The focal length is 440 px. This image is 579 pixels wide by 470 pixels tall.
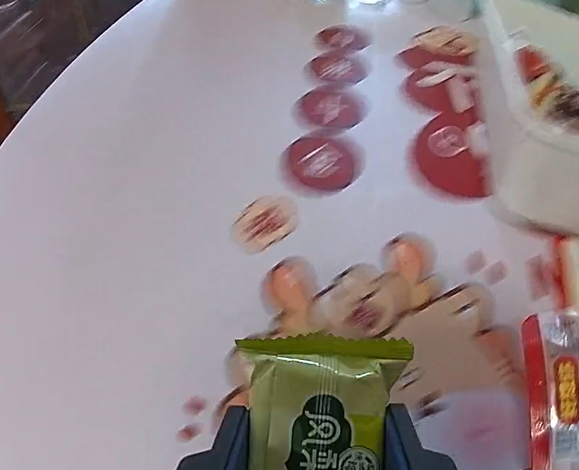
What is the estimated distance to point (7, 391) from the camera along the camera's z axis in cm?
20.8

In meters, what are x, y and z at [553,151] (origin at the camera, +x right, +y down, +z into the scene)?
(0.149, -0.054, 0.217)

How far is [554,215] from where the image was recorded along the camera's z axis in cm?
25.7

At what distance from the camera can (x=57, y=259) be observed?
265 mm

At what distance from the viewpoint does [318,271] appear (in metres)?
0.252

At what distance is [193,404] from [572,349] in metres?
0.190

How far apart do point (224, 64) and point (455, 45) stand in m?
0.252

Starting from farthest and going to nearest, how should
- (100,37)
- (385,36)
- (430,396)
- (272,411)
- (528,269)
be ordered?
(100,37)
(385,36)
(528,269)
(430,396)
(272,411)

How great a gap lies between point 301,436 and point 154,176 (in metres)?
0.248

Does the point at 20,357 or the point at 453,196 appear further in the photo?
the point at 453,196

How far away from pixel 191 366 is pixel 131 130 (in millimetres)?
217

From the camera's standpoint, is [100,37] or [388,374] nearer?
[388,374]

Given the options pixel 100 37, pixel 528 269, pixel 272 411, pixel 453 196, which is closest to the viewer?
pixel 272 411

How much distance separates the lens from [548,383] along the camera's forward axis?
0.543 feet

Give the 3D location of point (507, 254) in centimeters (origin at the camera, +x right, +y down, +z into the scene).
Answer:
(14.0, 0.9, 25.9)

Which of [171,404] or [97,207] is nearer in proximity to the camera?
[171,404]

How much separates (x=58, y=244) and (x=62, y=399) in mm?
112

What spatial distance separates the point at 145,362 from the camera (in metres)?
0.220

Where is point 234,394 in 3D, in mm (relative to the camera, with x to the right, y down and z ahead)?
(-28, 79, 208)

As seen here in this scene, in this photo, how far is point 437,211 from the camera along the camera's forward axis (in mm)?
280

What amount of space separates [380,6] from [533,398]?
493 millimetres

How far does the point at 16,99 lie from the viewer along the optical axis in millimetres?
874

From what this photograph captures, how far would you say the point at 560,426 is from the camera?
0.506 feet
